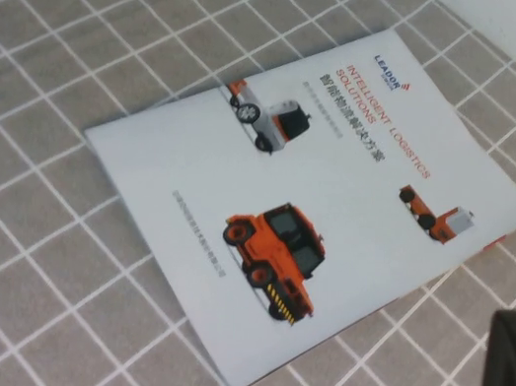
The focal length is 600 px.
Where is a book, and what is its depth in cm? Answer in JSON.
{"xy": [297, 195], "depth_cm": 45.3}
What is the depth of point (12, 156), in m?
0.413
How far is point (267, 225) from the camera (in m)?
0.434
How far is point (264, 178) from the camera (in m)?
0.452
